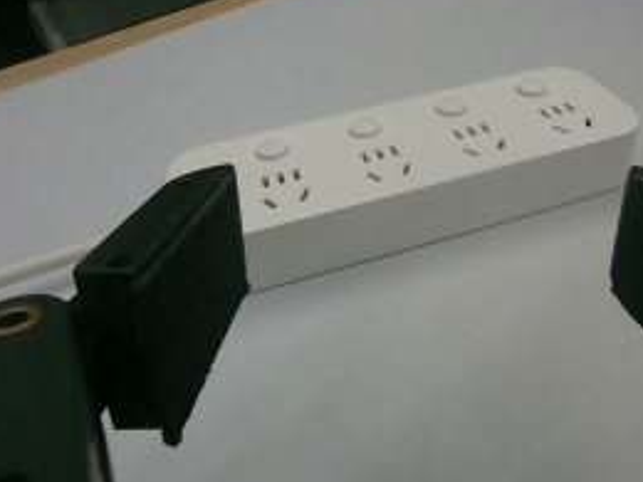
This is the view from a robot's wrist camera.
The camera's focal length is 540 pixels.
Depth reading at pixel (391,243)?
22.4 centimetres

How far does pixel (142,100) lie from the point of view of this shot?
36.9 centimetres

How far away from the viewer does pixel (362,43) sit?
38.9 centimetres

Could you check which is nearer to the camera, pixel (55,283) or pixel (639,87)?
Pixel (55,283)

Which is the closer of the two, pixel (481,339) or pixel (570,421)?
Pixel (570,421)

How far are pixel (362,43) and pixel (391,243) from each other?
22.0 centimetres

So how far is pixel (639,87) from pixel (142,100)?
31.4 centimetres

